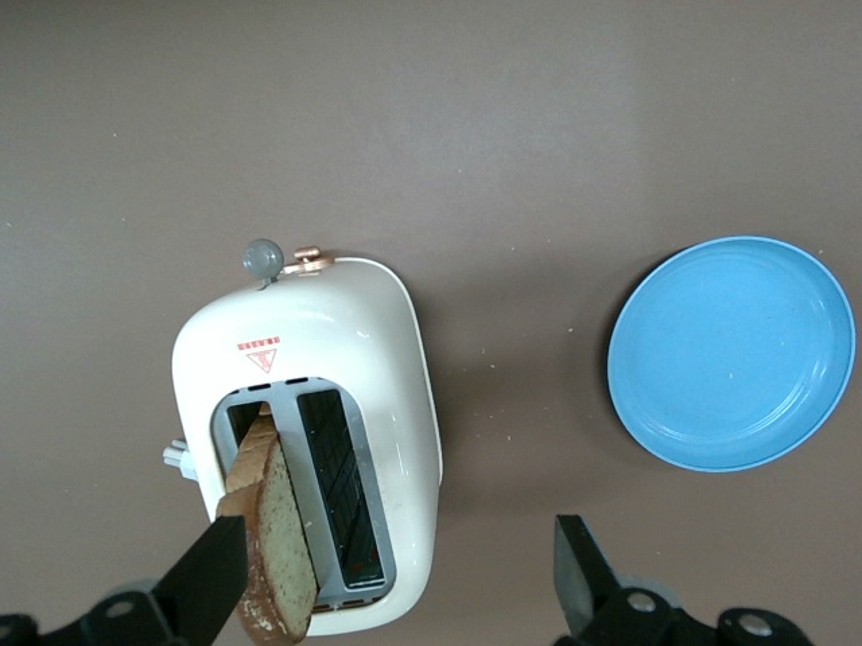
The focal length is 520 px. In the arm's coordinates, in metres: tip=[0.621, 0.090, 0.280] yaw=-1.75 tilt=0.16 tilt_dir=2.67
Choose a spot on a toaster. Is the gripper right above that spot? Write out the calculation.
Toaster: at (377, 390)
Going straight down, the gripper lands at: (438, 321)
Error right in the image ~ -0.027 m
Error up in the image ~ -0.003 m
Image right, in the arm's axes = (cos(yaw), sin(yaw)) = (cos(-1.75), sin(-1.75)) = (-0.178, -0.984)
Image up, in the arm's axes = (-sin(yaw), cos(yaw)) = (0.984, -0.178)
Move = error right * image right + error up * image up = -0.027 * (-0.178, -0.984) + (-0.003) * (0.984, -0.178) = (0.002, 0.027) m
Goal = tip + move = (0.621, 0.090) + (0.002, 0.027) = (0.623, 0.117) m
Length of the move = sqrt(0.002**2 + 0.027**2) = 0.027 m
Lined up (within 0.02 m)? 0.027 >= 0.02, so no
